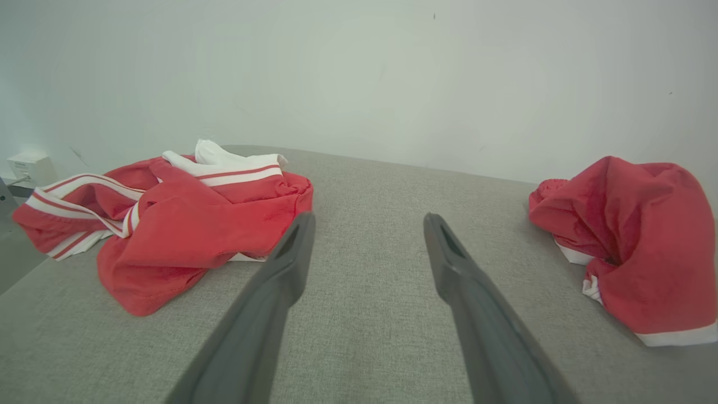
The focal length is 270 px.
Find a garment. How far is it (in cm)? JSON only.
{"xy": [640, 240], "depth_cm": 21.6}
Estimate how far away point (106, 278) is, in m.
0.199
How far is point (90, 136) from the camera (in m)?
0.652
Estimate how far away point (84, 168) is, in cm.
69.7
